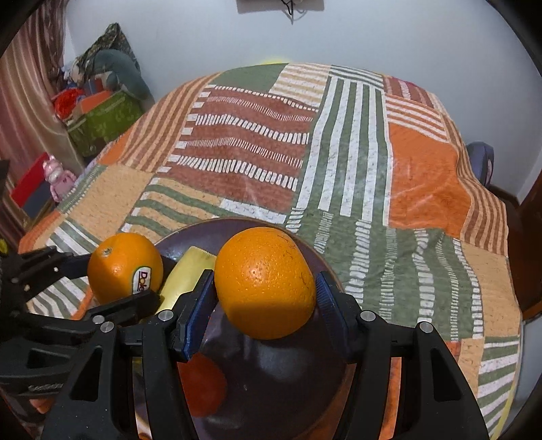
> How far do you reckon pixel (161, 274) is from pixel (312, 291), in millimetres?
107 millimetres
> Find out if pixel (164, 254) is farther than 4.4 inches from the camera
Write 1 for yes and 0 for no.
1
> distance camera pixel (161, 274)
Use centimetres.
14.0 centimetres
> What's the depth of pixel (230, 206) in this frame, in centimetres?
22.9 centimetres
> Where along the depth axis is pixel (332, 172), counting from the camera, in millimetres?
232 millimetres
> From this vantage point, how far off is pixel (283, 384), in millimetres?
105 millimetres
